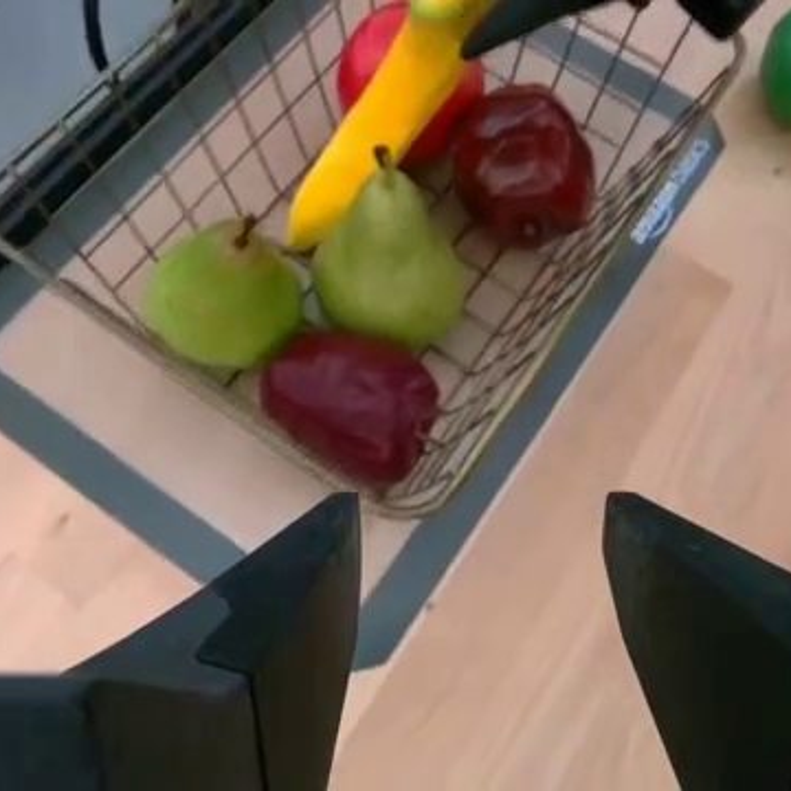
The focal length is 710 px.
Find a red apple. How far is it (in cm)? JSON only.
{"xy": [526, 168], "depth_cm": 35.4}
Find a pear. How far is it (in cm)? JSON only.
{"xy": [390, 273], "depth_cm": 33.9}
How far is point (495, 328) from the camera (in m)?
0.40
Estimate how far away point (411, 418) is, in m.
0.33
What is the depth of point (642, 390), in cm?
39.6
